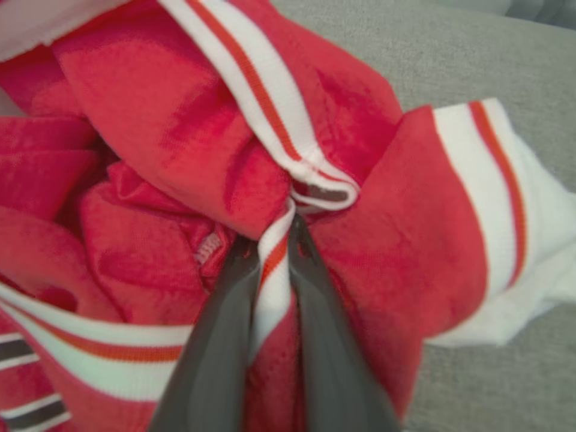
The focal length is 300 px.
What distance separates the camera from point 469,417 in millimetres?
86

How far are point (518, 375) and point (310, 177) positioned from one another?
0.279ft

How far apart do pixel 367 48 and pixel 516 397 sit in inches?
6.12

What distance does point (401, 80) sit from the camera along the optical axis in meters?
0.14

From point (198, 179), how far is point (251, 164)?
17 mm

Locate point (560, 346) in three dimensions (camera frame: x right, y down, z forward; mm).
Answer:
(84, 40, 93)

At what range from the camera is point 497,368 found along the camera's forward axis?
91 mm

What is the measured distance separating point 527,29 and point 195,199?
216 millimetres

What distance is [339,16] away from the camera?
16.6cm

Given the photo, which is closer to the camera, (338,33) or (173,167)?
(173,167)

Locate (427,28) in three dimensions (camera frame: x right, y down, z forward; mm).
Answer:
(78, -105, 163)

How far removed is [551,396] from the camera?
8.8cm

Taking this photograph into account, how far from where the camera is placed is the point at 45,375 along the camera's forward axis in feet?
0.26

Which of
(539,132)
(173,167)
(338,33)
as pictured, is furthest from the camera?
(338,33)

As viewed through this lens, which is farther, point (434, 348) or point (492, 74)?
point (492, 74)

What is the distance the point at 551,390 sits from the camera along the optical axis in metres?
0.09

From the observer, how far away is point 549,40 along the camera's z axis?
0.541ft

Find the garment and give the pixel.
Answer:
(152, 138)
